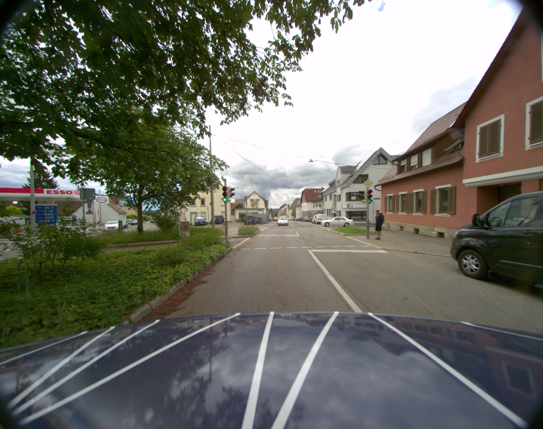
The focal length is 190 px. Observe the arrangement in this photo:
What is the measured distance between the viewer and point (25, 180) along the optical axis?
2.84m

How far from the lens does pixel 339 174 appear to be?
117 ft

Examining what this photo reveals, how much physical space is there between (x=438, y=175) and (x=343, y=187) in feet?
69.1

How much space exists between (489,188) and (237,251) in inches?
463

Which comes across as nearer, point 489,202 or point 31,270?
point 31,270

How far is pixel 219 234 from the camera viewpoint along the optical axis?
45.2 feet

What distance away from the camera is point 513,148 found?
7410mm

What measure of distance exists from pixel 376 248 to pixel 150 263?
29.7 feet

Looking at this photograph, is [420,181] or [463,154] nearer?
[463,154]

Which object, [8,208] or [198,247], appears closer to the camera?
[198,247]

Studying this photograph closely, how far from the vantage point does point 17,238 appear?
13.7ft

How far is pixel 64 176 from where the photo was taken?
15.2 ft

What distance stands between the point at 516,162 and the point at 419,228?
22.2 feet

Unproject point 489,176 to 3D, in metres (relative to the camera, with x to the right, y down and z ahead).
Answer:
(9.47, -1.77, 8.32)

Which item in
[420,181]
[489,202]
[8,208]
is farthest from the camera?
[8,208]

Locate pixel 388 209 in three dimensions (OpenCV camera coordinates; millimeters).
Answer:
(10919, -676, 17940)

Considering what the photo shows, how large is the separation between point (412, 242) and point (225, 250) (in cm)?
1007

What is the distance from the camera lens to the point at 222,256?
6.73 meters

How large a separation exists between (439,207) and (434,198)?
643mm

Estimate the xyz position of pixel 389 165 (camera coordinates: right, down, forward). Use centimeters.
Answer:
(1781, -778, 2910)

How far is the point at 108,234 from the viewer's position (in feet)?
37.1

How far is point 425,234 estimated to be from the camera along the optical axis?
12.8 m

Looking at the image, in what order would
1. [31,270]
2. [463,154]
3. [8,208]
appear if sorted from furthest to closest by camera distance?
[8,208], [463,154], [31,270]
